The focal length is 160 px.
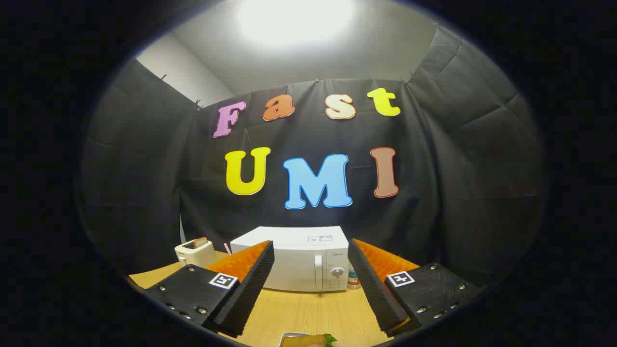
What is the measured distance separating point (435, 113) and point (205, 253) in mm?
1530

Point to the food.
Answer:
(308,341)

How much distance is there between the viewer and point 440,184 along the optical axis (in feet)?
2.167

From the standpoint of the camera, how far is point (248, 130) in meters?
0.947

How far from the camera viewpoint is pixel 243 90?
237.1 cm

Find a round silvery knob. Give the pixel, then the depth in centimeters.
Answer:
[337, 272], 41.5 centimeters

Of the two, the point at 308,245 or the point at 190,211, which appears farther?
the point at 190,211

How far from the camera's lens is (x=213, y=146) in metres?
0.952

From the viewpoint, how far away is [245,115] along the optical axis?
38.71 inches

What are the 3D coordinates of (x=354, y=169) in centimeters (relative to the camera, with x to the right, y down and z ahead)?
(21.4, -6.2, 80.0)

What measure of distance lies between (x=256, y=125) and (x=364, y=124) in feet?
2.267

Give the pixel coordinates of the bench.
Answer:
[308,313]

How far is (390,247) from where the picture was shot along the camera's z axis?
722mm

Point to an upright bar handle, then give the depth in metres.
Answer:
(317, 273), 0.419 metres

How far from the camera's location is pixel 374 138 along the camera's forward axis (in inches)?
32.11

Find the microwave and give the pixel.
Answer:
(296, 262)

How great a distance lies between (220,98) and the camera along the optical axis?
6.670 feet

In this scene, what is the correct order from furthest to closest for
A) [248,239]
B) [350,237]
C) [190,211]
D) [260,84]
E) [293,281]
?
[260,84], [190,211], [350,237], [248,239], [293,281]

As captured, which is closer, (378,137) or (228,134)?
(378,137)

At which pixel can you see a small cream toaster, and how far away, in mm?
[195, 251], 461 mm

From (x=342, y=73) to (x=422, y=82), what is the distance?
1669 mm

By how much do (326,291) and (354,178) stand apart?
62.0cm

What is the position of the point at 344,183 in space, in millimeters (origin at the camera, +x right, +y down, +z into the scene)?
(163, 20, 792)
